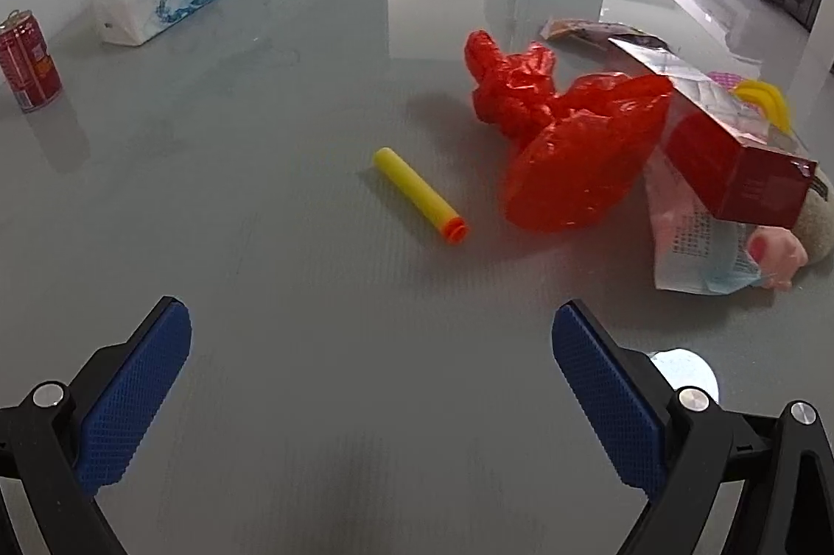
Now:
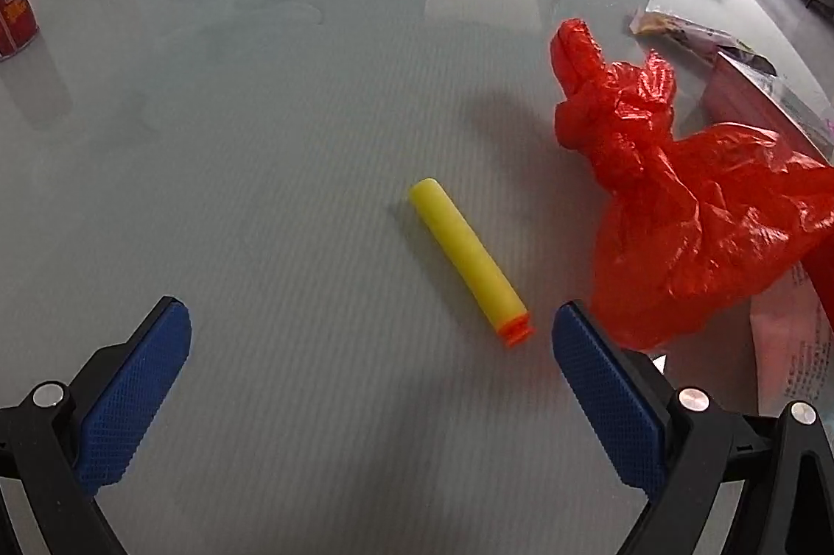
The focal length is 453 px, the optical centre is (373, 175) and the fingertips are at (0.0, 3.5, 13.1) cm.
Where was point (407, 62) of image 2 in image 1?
[370, 82]
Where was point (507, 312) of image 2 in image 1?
[446, 217]
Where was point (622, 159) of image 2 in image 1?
[515, 114]
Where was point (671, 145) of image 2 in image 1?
[552, 100]
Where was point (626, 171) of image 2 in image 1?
[519, 122]
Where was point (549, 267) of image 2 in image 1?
[480, 198]
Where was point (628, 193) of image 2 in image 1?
[523, 137]
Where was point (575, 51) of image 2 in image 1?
[479, 52]
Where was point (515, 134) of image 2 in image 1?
[456, 122]
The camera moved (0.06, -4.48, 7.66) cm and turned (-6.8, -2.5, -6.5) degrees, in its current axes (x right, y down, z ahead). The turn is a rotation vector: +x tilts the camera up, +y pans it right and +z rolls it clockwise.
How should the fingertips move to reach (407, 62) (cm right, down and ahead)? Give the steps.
Same point in image 1: (370, 82)
Lens distortion: small
Corrected for the turn = (370, 82) rotated by (6.8, 2.5, 6.5) degrees = (404, 26)
Shift in y = 26 - 62 = -36 px
Pixels from centre = 26 - 175 = -149 px
Depth = (focal length · move down - pixels from centre · move ahead) / shift = (453 · (-4.48) - (-149) · 7.66) / (-36) = (-2029.44 - (-1141.34)) / (-36) = -888.1 / (-36) = 24.7 cm
Right of the camera = (x - centre x) · depth / focal length = (407 - 373) · 24.7 / 453 = 1.9 cm
Down from the camera = (y - centre y) · depth / focal length = (62 - 175) · 24.7 / 453 = -6.2 cm
From the fingertips = (right, down, depth) - fingertips = (1.9, -6.2, 24.7) - (0.0, 3.5, 13.1) = (1.9, -9.7, 11.6) cm
Between the fingers? no
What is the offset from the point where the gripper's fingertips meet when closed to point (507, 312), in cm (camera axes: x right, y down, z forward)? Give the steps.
Same point in image 1: (446, 217)
Lens distortion: small
Corrected for the turn = (446, 217) rotated by (6.8, 2.5, 6.5) degrees = (464, 172)
Shift in y = 172 - 312 = -140 px
Pixels from centre = 172 - 175 = -3 px
Depth = (focal length · move down - pixels from centre · move ahead) / shift = (453 · (-4.48) - (-3) · 7.66) / (-140) = (-2029.44 - (-22.98)) / (-140) = -2006.46 / (-140) = 14.3 cm
Right of the camera ≈ 4.6 cm
Down from the camera ≈ 4.7 cm
From the fingertips = (right, down, depth) - fingertips = (4.6, 4.7, 14.3) - (0.0, 3.5, 13.1) = (4.6, 1.2, 1.2) cm
Between the fingers? maybe
